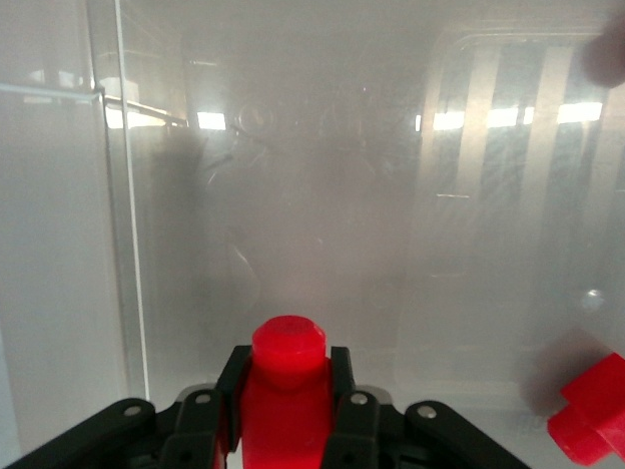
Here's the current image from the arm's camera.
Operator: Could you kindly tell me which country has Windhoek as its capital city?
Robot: Namibia
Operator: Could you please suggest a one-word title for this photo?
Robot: Gripper
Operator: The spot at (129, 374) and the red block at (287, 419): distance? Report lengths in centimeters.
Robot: Roughly 14.4 cm.
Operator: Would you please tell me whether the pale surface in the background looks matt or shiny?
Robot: Shiny, with light reflections
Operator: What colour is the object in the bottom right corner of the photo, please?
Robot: The object in the bottom right corner is red.
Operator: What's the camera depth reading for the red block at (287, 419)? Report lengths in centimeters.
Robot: Roughly 12.3 cm.
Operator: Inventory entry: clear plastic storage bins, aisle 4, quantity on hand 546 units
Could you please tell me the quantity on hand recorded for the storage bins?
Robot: 546 units
